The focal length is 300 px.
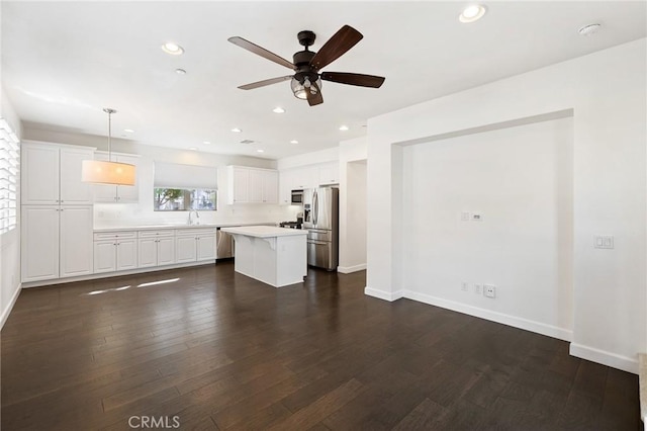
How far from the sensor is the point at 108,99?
372cm

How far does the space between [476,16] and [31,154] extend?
6.29 m

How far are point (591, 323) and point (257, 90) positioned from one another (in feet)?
13.3

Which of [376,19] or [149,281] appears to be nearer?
[376,19]

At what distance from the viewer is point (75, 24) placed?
87.4 inches

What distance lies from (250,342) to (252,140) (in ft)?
13.5

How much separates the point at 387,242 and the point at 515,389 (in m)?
2.29

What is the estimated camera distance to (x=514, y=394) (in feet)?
7.23

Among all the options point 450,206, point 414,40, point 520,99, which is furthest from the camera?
point 450,206

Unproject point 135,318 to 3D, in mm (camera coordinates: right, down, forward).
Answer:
(-2263, 1238, 3609)

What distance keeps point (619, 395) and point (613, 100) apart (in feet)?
7.68

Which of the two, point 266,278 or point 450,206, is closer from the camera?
point 450,206

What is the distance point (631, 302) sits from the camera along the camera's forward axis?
249cm

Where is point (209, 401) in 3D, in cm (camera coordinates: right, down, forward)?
(-80, 130, 210)

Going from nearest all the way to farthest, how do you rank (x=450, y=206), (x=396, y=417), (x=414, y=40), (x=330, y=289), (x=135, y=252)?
(x=396, y=417)
(x=414, y=40)
(x=450, y=206)
(x=330, y=289)
(x=135, y=252)

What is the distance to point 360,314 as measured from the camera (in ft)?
12.4

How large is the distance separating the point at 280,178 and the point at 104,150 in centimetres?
395

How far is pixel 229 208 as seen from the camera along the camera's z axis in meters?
7.86

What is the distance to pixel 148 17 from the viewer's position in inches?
83.4

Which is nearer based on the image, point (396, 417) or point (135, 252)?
point (396, 417)

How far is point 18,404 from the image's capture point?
6.71 feet

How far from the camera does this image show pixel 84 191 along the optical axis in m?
5.25

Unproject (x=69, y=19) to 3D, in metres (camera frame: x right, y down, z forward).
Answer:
(-1.83, -1.41, 2.16)
